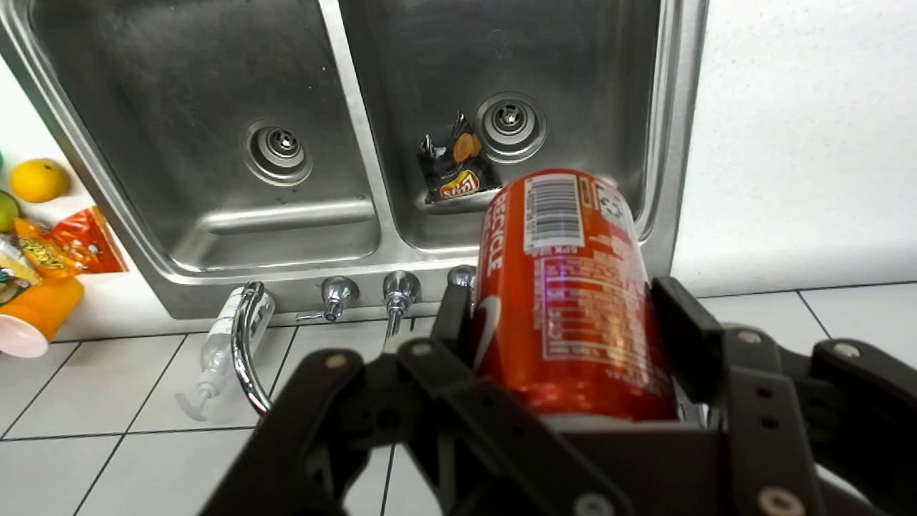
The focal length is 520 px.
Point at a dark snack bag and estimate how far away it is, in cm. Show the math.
Location: (460, 176)
Edge pixels: (419, 164), (482, 149)
Apparent size = sqrt((482 - 419)^2 + (164 - 149)^2) = 65 px
True size ≈ 9.9 cm
Distance = focal length * true size / apparent size = 520 * 9.9 / 65 = 79.2 cm
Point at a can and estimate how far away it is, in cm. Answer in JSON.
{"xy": [568, 346], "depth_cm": 12.4}
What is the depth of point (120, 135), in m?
0.753
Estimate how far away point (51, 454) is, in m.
0.751
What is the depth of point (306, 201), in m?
0.890
